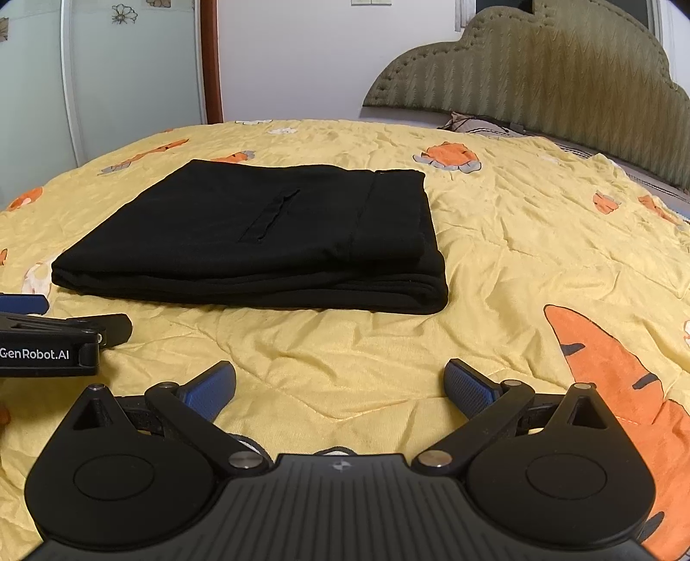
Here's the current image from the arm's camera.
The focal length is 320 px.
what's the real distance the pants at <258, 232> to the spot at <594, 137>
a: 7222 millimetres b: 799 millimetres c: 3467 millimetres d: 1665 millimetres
d

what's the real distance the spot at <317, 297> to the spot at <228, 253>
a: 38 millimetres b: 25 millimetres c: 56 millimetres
c

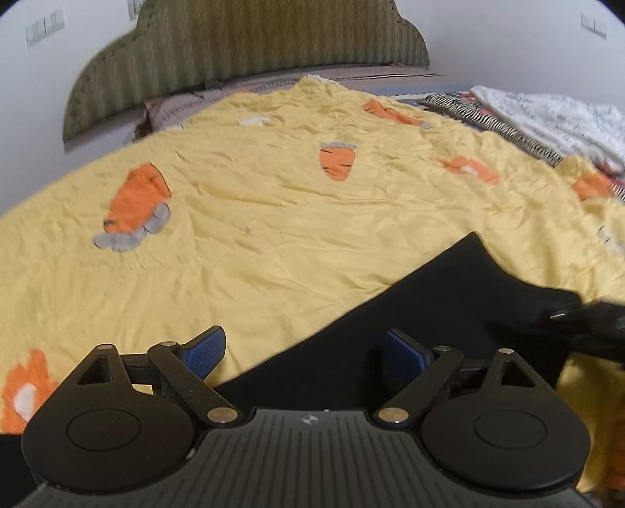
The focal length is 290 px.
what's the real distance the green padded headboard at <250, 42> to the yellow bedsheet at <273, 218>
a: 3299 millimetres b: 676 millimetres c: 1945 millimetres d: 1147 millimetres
d

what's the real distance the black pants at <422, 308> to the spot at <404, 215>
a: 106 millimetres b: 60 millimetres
a

